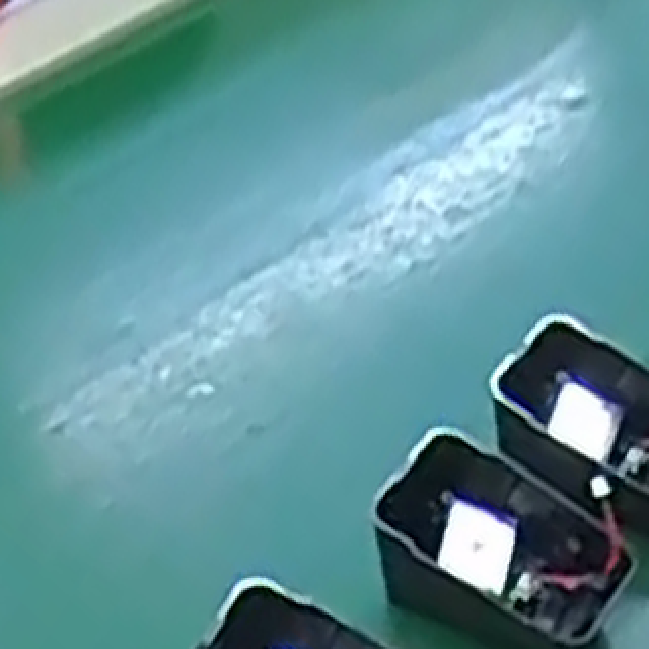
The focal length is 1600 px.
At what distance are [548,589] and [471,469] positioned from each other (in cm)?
4.3

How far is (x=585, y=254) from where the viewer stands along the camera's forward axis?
0.583m

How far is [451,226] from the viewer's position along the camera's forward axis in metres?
0.608

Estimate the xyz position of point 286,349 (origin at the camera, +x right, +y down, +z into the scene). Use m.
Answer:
(-0.013, 0.009, 0.557)

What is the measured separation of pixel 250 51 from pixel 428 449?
1.414 feet

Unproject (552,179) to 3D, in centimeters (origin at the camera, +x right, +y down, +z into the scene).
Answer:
(8.9, -5.6, 63.5)

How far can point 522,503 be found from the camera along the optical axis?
0.461 m

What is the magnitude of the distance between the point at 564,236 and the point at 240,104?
0.284 meters

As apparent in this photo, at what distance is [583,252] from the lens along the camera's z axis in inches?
23.04

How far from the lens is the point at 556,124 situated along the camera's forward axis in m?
0.660

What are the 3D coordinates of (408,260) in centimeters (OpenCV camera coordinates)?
(3.1, -2.3, 59.3)

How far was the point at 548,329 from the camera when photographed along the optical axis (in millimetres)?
498

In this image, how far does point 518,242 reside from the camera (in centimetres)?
59.6

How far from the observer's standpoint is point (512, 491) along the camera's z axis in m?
0.461

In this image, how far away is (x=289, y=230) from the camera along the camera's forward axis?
61.0cm
